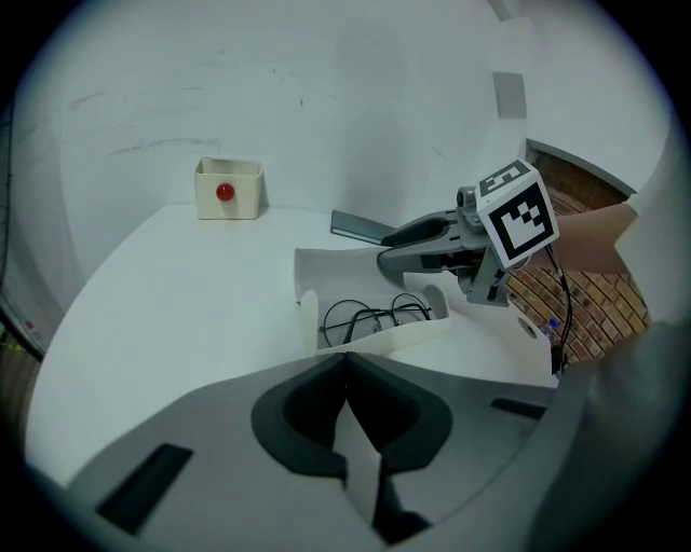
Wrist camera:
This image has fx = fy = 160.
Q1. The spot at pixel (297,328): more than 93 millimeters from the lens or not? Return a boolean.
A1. true

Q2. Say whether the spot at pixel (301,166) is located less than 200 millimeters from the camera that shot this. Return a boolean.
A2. false

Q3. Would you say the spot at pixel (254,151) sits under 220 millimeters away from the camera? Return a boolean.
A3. false

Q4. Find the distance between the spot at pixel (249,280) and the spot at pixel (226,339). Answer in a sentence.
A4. The estimated distance from the spot at pixel (226,339) to the spot at pixel (249,280) is 76 millimeters.

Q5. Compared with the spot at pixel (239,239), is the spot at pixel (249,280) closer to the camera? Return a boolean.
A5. true

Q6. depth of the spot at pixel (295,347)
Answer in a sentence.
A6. The camera sees the spot at pixel (295,347) at a depth of 132 millimeters.

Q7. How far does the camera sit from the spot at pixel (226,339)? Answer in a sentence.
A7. The distance between the lens and the spot at pixel (226,339) is 115 millimeters.

